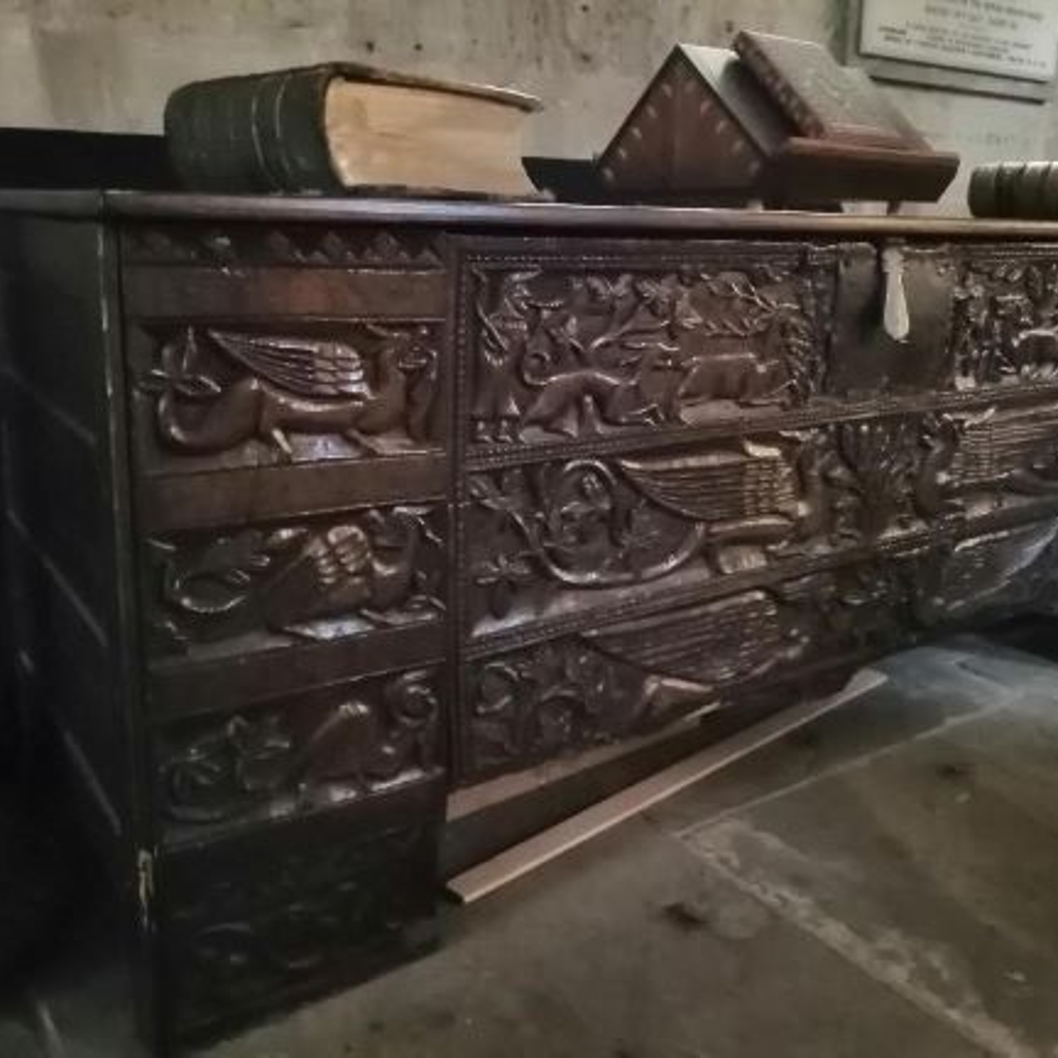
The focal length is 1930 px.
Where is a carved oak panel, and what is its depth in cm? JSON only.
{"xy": [767, 498], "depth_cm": 261.5}
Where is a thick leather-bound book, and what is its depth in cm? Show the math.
Location: (348, 133)
Endpoints: (167, 128), (520, 138)
Size in the image = sqrt((520 - 167)^2 + (138 - 128)^2) = 353 px
Real size ≈ 40.4 cm
Distance from the camera = focal length * real size / size in the image = 1930 * 40.4 / 353 = 220.9 cm
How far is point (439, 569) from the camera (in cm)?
227.7
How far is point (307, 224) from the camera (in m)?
2.088
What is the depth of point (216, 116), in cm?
227.0
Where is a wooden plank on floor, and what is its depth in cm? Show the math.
Location: (645, 792)
Endpoints: (454, 895), (880, 674)
Size in the image = sqrt((880 - 454)^2 + (895 - 674)^2) = 480 px
Real size ≈ 67.1 cm
Distance from the camera = focal length * real size / size in the image = 1930 * 67.1 / 480 = 269.8 cm
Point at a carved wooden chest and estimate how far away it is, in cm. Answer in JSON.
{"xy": [537, 505], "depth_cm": 236.2}
